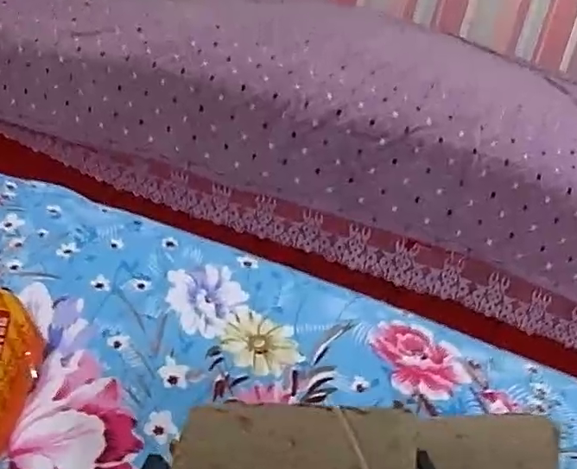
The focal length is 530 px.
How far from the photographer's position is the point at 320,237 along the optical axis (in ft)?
2.71

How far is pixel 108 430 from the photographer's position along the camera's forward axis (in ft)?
0.55

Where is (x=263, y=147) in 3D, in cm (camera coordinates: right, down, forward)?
(-3.7, -13.1, 79.1)

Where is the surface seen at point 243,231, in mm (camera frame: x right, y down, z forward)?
(-73, -6, 859)

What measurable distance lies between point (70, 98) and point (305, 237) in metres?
0.47

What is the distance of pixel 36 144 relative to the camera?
2.939ft

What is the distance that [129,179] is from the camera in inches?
34.51

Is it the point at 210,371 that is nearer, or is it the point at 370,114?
the point at 210,371

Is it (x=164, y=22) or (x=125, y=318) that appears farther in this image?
(x=164, y=22)

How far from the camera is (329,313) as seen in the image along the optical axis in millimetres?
230

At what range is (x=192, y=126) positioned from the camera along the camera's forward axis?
0.81 metres

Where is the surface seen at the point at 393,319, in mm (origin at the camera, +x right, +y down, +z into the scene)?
(48, 38, 239)

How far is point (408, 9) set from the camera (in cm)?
243.5

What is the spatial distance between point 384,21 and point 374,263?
4.451 ft

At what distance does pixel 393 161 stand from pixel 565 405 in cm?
56.2

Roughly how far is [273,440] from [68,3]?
49.00 inches

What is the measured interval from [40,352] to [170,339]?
0.174 feet

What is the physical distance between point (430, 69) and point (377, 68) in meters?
0.20

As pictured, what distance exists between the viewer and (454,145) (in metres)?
0.72

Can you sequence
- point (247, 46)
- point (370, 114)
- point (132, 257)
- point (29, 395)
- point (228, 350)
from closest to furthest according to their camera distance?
point (29, 395)
point (228, 350)
point (132, 257)
point (370, 114)
point (247, 46)

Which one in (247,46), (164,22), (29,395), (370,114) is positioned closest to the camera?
(29,395)

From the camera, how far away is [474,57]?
150.3cm
